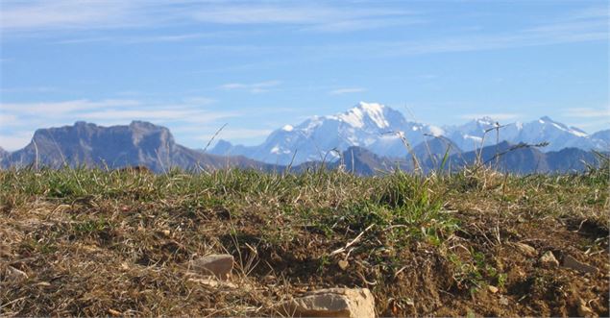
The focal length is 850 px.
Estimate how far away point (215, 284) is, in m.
5.012
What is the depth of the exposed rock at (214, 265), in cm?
518.0
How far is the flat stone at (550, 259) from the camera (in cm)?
539.1
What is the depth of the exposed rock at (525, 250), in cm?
549.6
